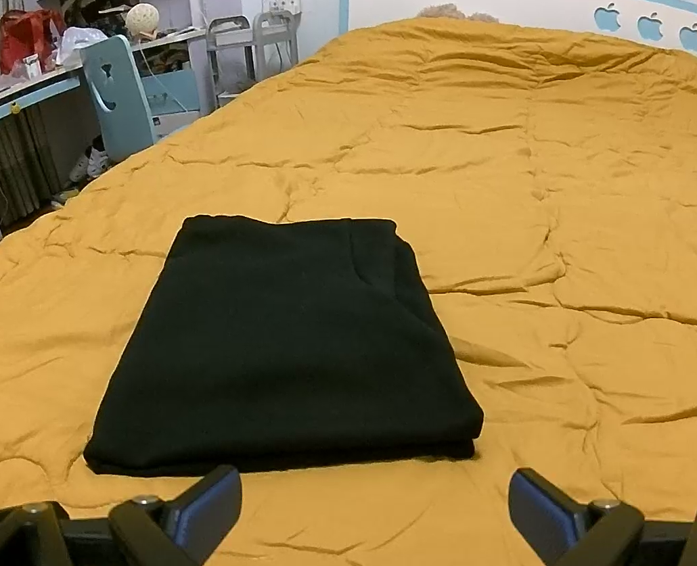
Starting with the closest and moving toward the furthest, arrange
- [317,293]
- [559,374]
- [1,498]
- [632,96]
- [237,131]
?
[1,498] → [559,374] → [317,293] → [237,131] → [632,96]

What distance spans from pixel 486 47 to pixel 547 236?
1.121m

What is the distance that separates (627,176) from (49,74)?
84.12 inches

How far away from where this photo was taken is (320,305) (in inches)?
18.01

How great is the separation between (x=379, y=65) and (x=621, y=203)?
39.88 inches

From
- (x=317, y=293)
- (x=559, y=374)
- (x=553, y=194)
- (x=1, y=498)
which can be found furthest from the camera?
(x=553, y=194)

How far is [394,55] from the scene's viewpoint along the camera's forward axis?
1496mm

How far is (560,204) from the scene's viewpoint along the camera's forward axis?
0.681 metres

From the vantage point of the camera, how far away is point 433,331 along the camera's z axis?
1.369 feet

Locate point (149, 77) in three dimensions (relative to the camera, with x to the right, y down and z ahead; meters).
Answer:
(-0.837, -0.885, 1.890)

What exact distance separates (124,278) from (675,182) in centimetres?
90.5

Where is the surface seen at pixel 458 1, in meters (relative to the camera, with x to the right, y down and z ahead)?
(0.399, -1.104, 1.705)

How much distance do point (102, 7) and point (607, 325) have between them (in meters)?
2.742

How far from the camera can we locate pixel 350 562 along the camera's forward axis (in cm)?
26.1

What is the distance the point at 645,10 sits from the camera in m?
1.435

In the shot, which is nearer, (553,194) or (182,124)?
(553,194)

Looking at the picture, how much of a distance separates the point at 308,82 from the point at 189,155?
648 mm

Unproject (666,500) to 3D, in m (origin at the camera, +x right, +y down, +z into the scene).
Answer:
(0.216, 0.141, 0.268)

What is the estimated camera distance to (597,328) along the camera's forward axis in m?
0.434

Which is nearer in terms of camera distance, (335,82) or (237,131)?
(237,131)

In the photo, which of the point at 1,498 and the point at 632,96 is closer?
the point at 1,498

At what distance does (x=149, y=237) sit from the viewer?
0.631 meters

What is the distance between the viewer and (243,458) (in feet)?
1.036
